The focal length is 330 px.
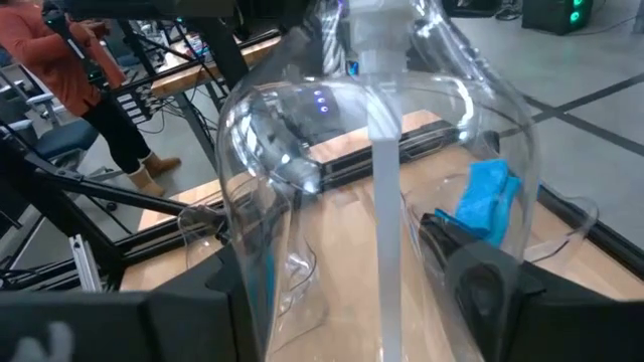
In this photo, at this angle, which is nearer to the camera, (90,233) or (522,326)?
(522,326)

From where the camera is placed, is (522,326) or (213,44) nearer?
(522,326)

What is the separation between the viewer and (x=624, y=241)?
0.407m

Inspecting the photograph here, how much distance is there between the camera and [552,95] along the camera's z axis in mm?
2347

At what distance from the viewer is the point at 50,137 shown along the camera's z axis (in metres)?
2.925

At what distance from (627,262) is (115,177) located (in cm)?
324.8

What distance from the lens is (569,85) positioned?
7.838 feet

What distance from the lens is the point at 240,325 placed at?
0.065m

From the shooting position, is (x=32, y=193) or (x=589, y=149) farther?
(x=589, y=149)

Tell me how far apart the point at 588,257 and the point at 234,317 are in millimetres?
518

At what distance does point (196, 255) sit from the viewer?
2.038ft

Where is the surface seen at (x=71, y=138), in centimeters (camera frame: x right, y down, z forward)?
(-216.2, -35.8, 277.9)

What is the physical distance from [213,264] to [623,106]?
2834 mm

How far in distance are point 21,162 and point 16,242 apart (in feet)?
11.230

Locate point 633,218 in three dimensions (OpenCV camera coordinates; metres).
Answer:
(1.399, 0.176, 1.435)

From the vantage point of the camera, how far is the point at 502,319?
0.218ft

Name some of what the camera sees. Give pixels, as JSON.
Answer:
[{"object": "dip tube", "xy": [387, 221]}]

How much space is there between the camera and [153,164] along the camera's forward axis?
105.96 inches
